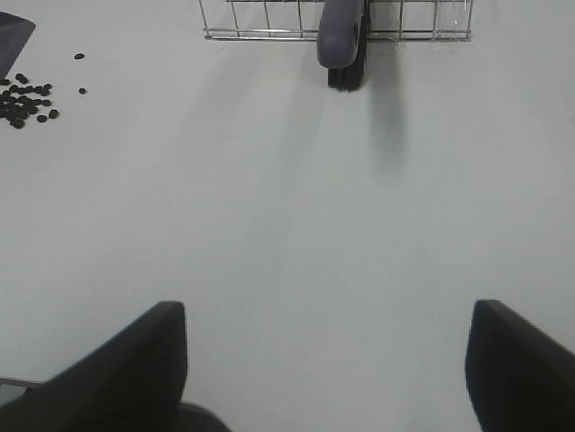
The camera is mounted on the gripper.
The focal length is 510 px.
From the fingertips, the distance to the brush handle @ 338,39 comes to 26cm.
